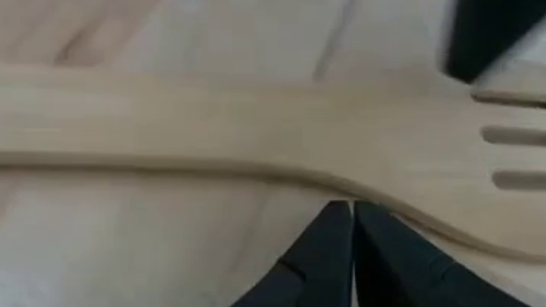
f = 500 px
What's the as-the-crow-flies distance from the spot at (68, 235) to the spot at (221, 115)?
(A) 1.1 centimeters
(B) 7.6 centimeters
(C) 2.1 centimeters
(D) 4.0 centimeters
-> D
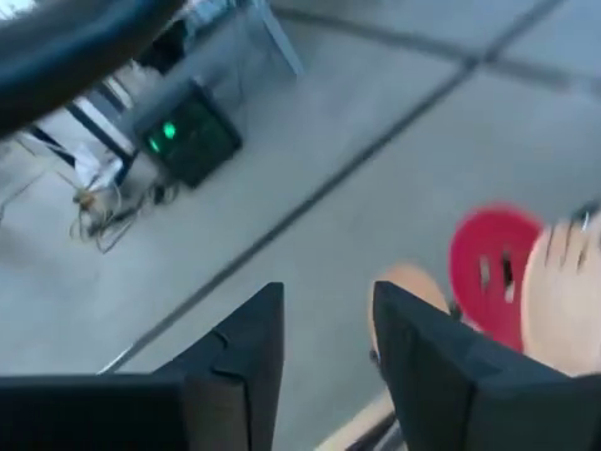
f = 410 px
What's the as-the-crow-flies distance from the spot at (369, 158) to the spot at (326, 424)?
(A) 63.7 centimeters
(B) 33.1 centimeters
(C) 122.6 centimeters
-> C
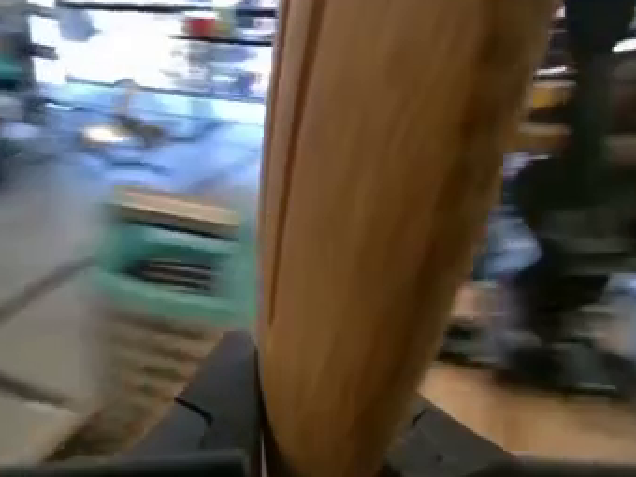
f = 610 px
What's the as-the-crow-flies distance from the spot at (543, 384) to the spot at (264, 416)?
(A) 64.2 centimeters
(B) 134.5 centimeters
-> A
